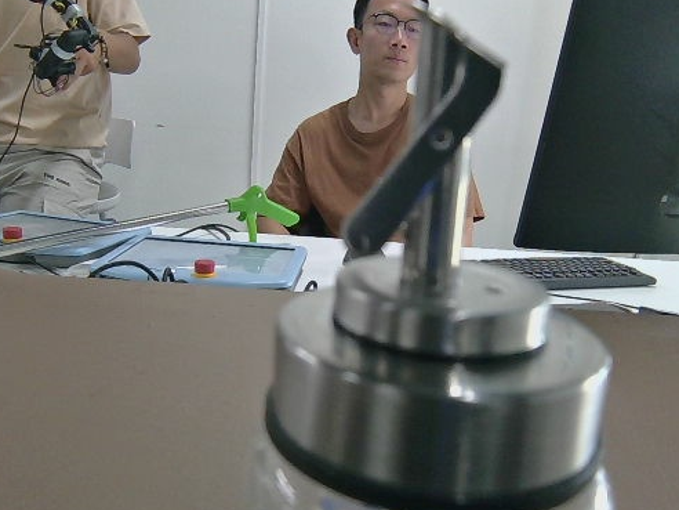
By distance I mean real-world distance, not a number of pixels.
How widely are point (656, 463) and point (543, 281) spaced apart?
0.723 metres

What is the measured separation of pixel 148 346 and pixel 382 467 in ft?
1.424

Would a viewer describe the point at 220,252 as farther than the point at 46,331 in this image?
Yes

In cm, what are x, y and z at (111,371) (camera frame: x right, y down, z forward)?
(-15.9, 8.1, 44.1)

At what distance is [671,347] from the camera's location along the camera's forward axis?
1.864 feet

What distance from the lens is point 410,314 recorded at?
0.085 m

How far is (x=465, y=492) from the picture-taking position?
0.079m

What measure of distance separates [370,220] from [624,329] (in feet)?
1.914

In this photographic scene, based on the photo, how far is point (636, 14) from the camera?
0.681m

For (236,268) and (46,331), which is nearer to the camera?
(46,331)

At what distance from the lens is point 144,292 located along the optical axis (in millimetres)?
604

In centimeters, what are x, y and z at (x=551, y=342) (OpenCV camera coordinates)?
(3.1, 1.3, 9.3)

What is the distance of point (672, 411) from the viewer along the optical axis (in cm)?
44.7

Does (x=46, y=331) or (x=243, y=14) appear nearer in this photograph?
(x=46, y=331)

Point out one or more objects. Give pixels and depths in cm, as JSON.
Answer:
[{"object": "cap", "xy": [436, 401], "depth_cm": 7.8}]

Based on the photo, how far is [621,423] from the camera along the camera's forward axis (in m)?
0.425

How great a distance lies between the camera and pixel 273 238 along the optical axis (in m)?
1.280

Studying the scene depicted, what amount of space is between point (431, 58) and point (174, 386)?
377 millimetres
